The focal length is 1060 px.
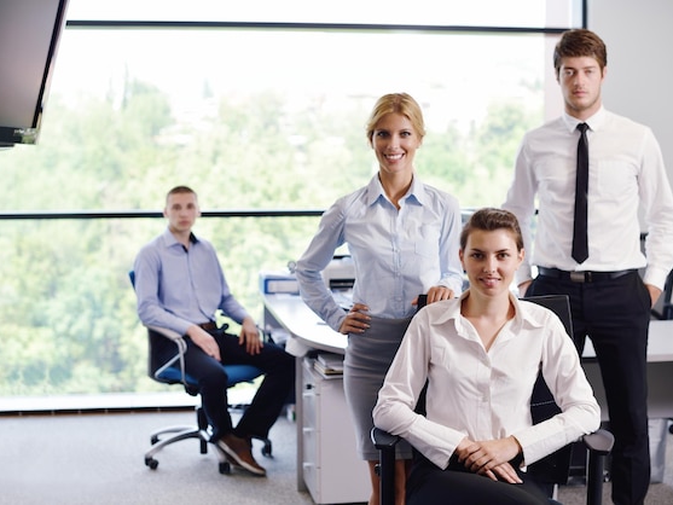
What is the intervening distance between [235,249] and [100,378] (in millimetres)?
1058

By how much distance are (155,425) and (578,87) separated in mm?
3126

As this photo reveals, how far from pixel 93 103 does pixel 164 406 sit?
1721mm

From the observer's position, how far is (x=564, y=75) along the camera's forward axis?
11.1 feet

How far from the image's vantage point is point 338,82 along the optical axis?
6063 millimetres

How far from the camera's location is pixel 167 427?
5.46 metres

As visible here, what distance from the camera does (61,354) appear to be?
5.96 metres

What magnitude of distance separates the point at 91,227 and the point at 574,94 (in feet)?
10.9

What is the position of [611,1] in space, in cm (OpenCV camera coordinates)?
(158, -143, 603)

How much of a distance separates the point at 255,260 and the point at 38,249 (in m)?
1.21

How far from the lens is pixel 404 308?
3.12 metres

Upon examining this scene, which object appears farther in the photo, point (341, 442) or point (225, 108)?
point (225, 108)

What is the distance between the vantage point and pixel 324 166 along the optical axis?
606 centimetres

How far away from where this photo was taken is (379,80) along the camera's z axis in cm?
611

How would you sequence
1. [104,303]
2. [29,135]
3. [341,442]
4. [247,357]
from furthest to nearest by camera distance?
[104,303], [247,357], [341,442], [29,135]

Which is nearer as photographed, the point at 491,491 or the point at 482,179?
the point at 491,491

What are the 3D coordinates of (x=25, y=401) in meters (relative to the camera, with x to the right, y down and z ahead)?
(-1.73, 0.83, 5.90)

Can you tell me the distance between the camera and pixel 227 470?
4676 millimetres

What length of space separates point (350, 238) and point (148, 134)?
299 cm

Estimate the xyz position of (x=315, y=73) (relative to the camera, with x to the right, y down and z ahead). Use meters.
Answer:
(-0.12, -1.03, 6.04)

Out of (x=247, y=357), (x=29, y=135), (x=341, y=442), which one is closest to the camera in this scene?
(x=29, y=135)

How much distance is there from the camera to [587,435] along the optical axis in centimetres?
268

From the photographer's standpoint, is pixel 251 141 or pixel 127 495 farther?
pixel 251 141
